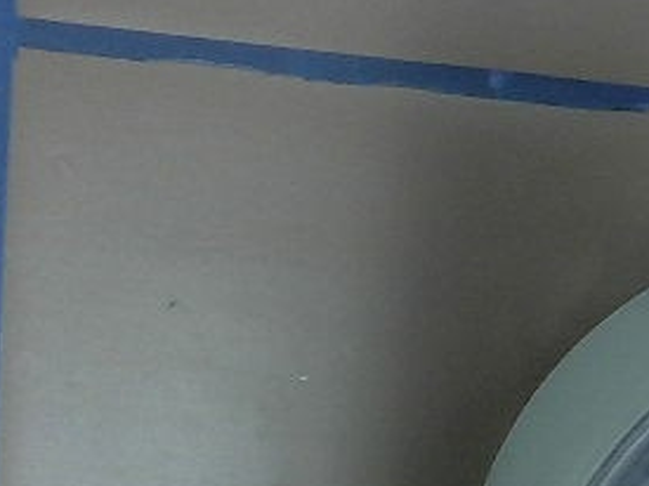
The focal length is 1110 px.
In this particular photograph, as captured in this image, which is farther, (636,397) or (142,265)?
(142,265)

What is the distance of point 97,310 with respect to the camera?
1.220 ft

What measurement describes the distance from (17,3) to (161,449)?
0.148 meters

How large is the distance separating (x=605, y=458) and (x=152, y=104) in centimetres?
19.3

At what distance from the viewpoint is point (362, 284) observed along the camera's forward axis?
0.363 metres

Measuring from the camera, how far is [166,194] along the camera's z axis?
367mm

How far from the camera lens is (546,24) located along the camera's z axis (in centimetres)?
35.2

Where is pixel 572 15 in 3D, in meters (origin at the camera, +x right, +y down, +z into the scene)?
(0.078, -0.072, 0.351)

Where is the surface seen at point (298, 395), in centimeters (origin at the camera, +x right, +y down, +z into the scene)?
(-0.9, 5.0, 36.7)

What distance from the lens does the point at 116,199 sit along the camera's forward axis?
14.53 inches

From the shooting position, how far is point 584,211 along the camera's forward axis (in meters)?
0.355

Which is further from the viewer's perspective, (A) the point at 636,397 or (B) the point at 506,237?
(B) the point at 506,237

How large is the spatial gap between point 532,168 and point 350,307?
75 mm

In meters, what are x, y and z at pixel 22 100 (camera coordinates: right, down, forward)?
(-0.094, -0.044, 0.370)

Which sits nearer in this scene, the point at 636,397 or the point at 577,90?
the point at 636,397

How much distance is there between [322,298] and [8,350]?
10.4 cm

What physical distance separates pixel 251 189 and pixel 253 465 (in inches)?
3.59

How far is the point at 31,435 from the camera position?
1.235 feet

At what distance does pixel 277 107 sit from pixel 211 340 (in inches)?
3.09

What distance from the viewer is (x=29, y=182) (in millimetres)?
372

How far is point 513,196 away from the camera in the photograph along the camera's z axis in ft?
1.171
